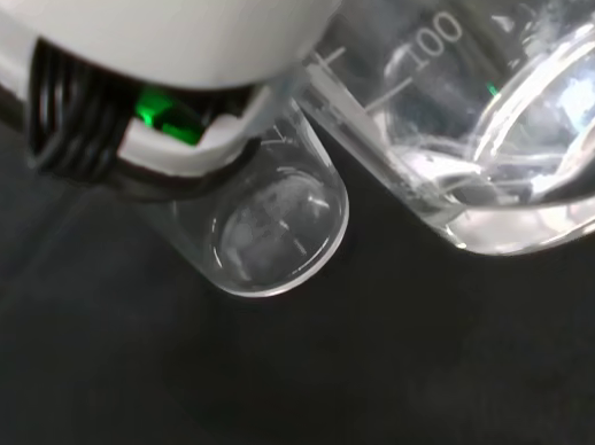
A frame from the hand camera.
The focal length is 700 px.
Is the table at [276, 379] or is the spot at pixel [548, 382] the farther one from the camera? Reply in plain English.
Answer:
the table at [276, 379]
